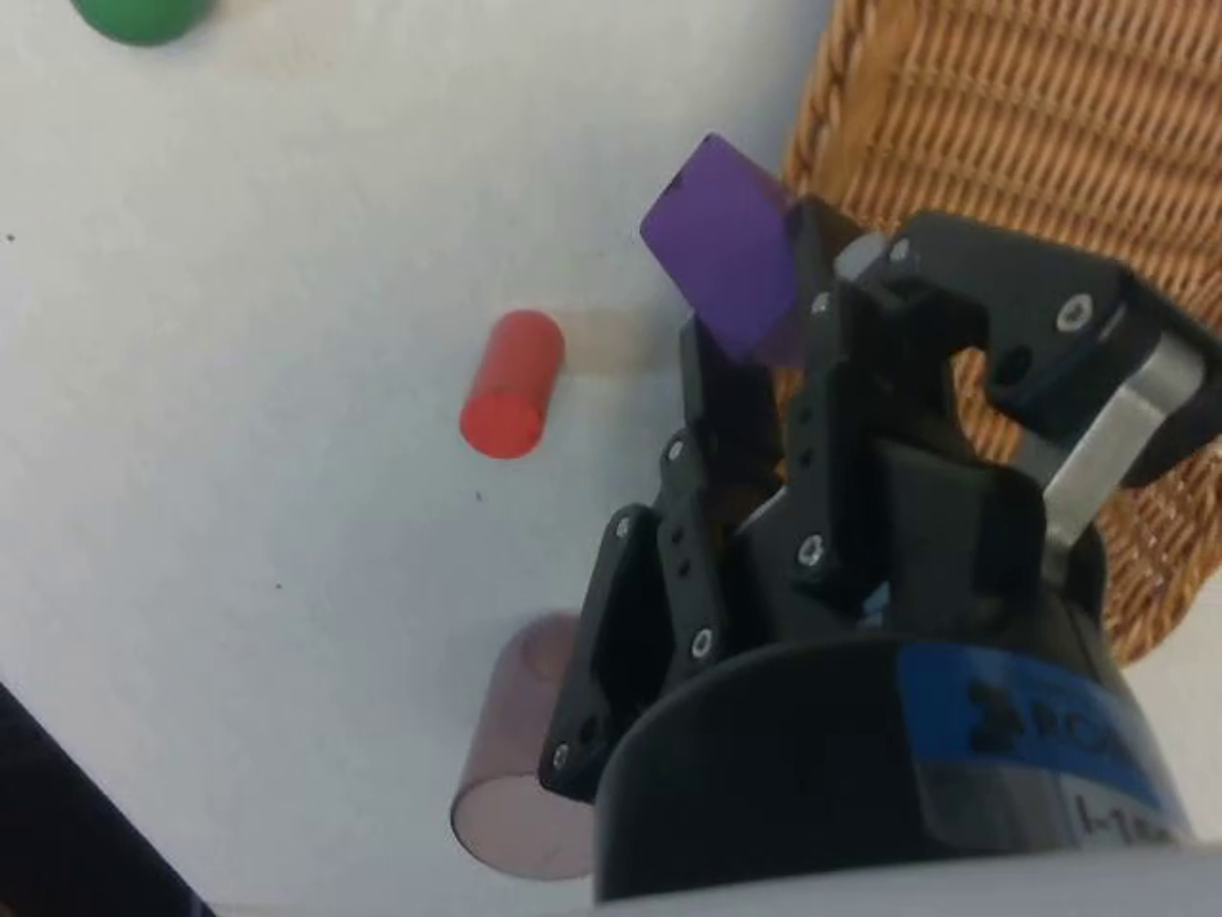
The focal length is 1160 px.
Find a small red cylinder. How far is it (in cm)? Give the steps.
Position in the image: (503, 419)
Endpoints: (477, 371), (550, 395)
Size in pixels = √((550 - 477)² + (395 - 371)²) = 77 px
Real size ≈ 2.7 cm
Distance = focal length · real size / size in pixels = 1160 · 2.7 / 77 = 40.7 cm
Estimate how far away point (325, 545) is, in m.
0.520
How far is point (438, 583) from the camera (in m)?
0.528
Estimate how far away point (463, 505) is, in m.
0.499
